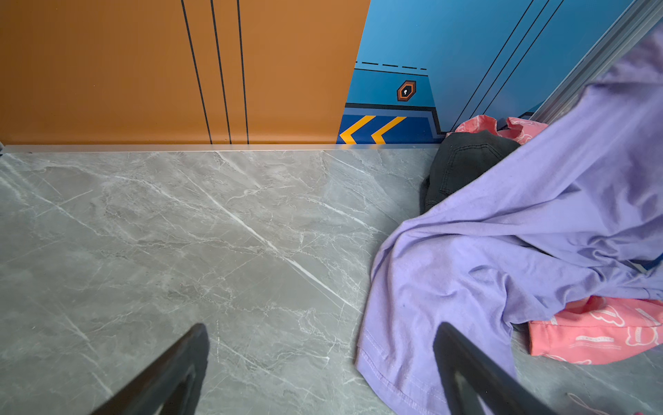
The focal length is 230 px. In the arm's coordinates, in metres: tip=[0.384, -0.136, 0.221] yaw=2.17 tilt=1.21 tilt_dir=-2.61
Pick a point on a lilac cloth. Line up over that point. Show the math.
Lilac cloth: pixel (569, 197)
Going straight down, the gripper lands at: (286, 394)
Offset right in the image ≈ 0.316 m
Offset up in the image ≈ 0.168 m
Image right, in the arm's axes = (cos(yaw), sin(yaw)) = (cos(2.17), sin(2.17)) = (-0.564, 0.826)
Image up, in the arm's axes = (-sin(yaw), cos(yaw)) = (-0.826, -0.564)
Move = offset right × image right + offset up × image up = 0.316 × (-0.564, 0.826) + 0.168 × (-0.826, -0.564) = (-0.317, 0.166) m
Target = tip + move = (0.384, -0.136) + (-0.317, 0.166) = (0.067, 0.030) m
Distance to move = √((-0.317)² + 0.166²) = 0.358 m
Already lined up (within 0.02 m)? 0.358 ≥ 0.02, so no
